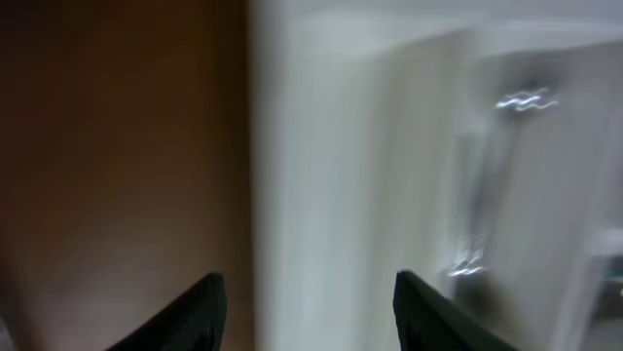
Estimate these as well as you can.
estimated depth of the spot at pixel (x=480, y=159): 0.21 m
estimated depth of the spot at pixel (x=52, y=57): 0.18 m
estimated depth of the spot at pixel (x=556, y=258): 0.18 m
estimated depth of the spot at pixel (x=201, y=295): 0.08 m
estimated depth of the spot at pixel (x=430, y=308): 0.07 m
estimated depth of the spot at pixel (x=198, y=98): 0.19 m
